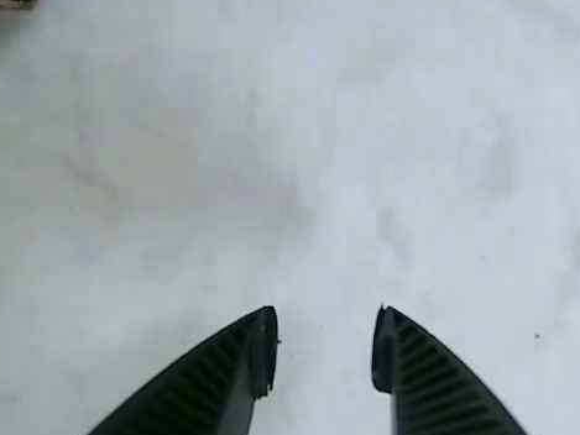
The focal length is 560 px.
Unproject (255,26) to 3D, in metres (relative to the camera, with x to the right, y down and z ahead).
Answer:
(-0.009, -0.049, 0.146)

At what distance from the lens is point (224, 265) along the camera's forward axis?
0.16 m

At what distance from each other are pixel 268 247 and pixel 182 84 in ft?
0.16

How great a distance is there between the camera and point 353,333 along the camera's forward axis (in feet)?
0.53

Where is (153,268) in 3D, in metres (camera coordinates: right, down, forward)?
(-0.039, 0.015, 0.161)

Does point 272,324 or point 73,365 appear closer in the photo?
point 272,324

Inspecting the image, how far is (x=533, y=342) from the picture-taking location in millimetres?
162

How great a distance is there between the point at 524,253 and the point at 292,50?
0.281 feet

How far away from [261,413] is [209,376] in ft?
0.22

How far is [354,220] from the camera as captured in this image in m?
0.16

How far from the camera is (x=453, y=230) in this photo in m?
0.16

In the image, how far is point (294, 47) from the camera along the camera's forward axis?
14.7cm

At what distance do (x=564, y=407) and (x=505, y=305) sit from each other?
0.128ft

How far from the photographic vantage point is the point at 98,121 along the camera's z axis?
5.99 inches

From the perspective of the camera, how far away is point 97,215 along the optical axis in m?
0.16

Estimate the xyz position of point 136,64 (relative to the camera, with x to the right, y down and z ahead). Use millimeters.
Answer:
(-40, -40, 149)

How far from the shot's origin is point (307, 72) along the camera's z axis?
0.485ft

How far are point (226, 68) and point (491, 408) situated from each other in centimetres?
10.3

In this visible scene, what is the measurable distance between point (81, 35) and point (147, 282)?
6.8 cm
